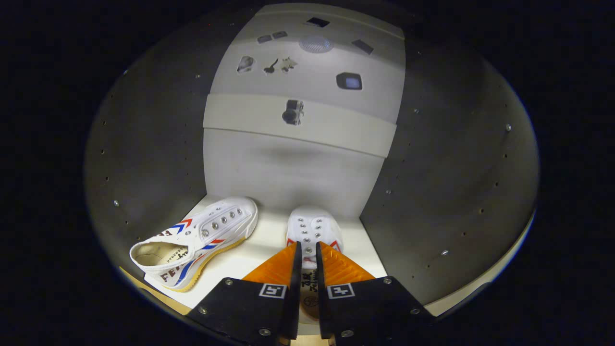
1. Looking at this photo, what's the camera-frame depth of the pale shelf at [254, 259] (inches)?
7.0 inches
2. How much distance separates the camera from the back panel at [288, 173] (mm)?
273 millimeters
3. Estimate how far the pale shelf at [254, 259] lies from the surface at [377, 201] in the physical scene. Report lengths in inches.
9.1 inches
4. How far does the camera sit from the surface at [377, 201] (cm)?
26.6 centimeters
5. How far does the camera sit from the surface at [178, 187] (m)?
0.187 meters
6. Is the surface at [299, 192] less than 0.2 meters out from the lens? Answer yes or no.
No
